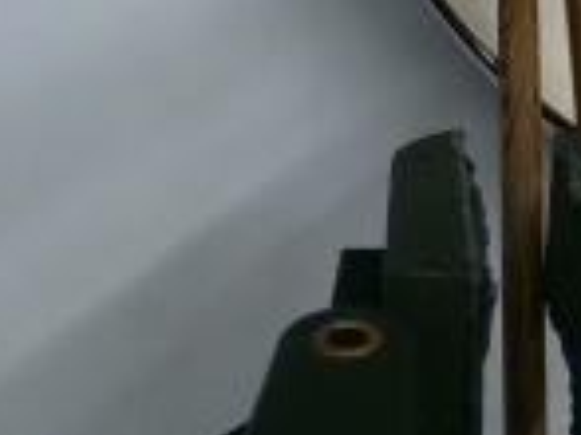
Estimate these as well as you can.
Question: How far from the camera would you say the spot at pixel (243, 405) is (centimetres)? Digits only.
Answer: 14.2

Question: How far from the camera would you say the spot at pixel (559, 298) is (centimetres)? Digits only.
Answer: 8.6

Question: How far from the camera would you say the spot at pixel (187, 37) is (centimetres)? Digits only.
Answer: 16.5

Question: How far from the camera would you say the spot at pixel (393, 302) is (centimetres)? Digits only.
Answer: 7.5

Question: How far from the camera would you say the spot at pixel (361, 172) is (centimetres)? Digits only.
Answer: 15.4

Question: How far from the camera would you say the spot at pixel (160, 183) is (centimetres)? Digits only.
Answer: 15.5

